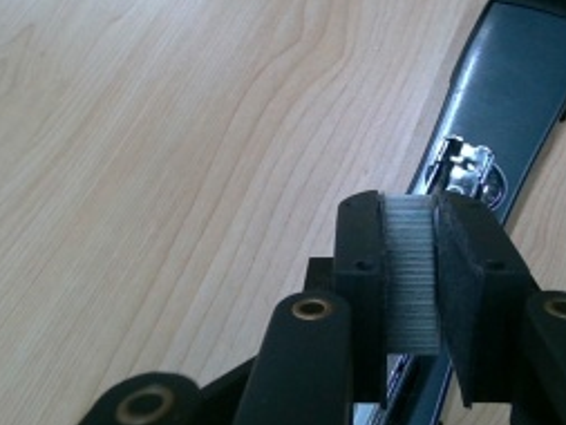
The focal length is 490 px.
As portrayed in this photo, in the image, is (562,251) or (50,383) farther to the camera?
(50,383)

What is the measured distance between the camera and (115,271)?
0.233 m

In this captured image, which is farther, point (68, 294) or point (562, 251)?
point (68, 294)

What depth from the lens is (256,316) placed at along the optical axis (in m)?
0.206

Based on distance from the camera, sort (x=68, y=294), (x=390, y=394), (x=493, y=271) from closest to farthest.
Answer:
(x=493, y=271) < (x=390, y=394) < (x=68, y=294)

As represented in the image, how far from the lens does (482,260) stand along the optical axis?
0.247 ft

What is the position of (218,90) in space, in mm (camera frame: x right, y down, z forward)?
(-31, -60, 247)

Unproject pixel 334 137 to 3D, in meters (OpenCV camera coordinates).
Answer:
(0.024, -0.034, 0.220)

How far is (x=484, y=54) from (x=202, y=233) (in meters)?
0.144

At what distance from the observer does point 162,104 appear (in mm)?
255

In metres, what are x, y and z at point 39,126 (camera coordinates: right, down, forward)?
(-0.125, -0.045, 0.274)

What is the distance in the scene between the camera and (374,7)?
0.769ft

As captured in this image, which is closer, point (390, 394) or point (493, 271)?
point (493, 271)

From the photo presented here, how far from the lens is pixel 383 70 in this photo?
0.730ft

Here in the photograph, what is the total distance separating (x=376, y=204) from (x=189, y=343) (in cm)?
13.0

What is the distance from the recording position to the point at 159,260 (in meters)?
0.228

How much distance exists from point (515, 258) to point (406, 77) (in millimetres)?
160

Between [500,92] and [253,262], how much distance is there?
0.124 meters

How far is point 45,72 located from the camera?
0.285m

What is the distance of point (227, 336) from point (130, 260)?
60 millimetres

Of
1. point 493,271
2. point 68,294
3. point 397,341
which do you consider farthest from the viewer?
point 68,294

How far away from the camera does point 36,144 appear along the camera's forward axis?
0.271 meters

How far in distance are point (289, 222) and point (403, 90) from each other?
0.079 meters
